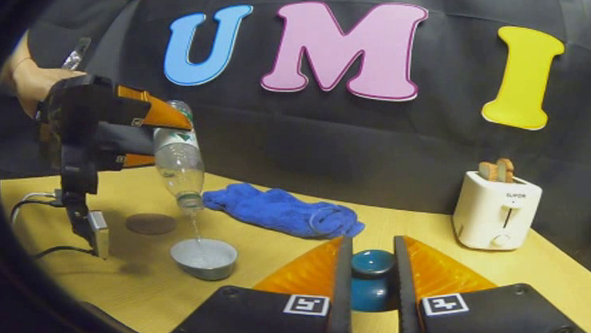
i need the depth for the point at (499, 255)
(Unit: cm) -> Roughly 29.2 centimeters
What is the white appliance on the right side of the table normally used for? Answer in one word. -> Toasting
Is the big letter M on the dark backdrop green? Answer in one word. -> No
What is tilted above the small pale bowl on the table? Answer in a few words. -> a clear plastic bottle
